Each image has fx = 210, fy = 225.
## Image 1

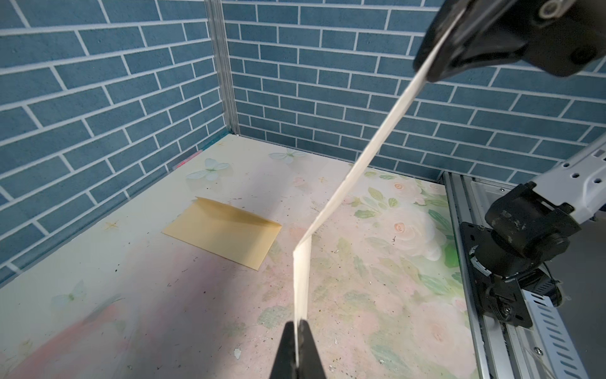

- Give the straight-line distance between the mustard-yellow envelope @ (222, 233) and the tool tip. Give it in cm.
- 38 cm
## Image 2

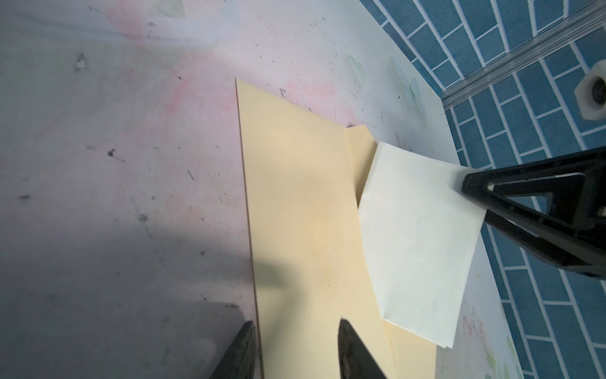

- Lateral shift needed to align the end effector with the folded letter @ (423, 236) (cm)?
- right 10 cm
